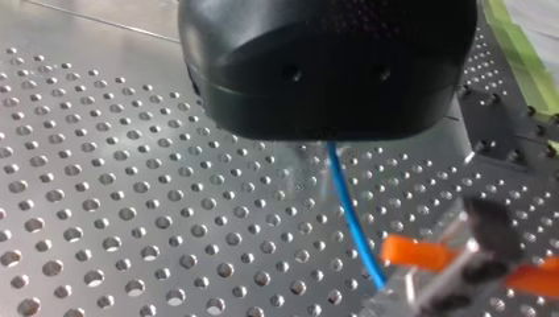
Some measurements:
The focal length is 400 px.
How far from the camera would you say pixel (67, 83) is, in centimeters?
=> 28.1 centimeters
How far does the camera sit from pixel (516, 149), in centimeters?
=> 34.0 centimeters
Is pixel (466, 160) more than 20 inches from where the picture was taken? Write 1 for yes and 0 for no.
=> 0
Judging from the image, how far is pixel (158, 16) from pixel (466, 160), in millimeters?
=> 295 millimeters
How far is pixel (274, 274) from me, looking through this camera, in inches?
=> 8.6 inches
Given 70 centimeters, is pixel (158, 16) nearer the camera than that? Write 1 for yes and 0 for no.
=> 1
